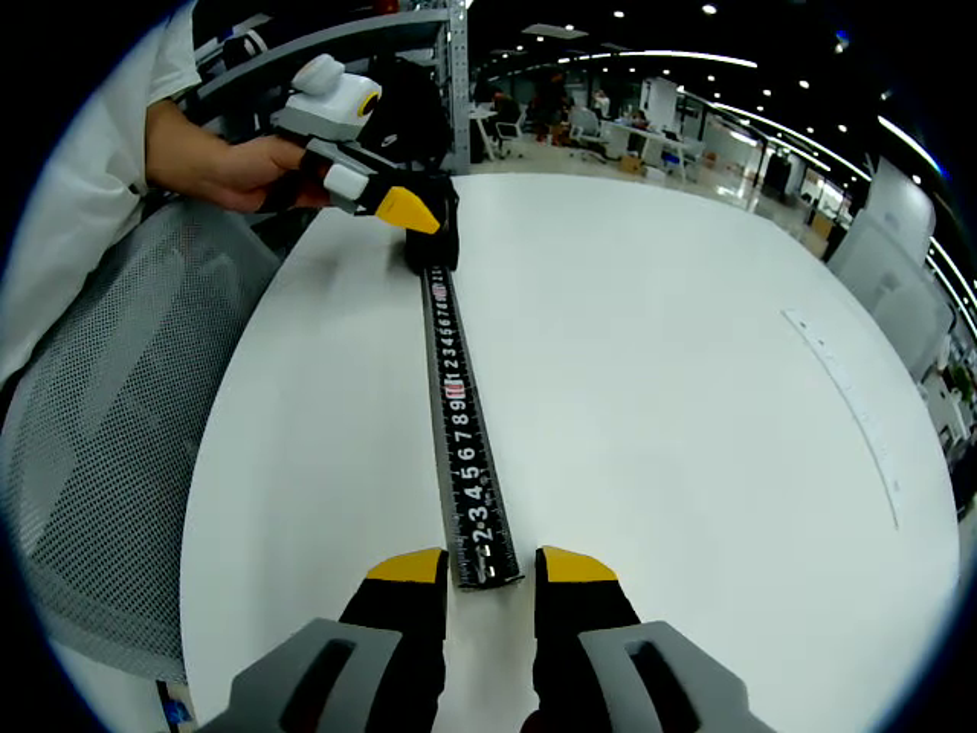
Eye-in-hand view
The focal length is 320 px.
4 centimetres of clearance, enough for the black tape measure? (Y/N)
Y
i need the depth for the black tape measure
Roughly is fine.
about 12 centimetres
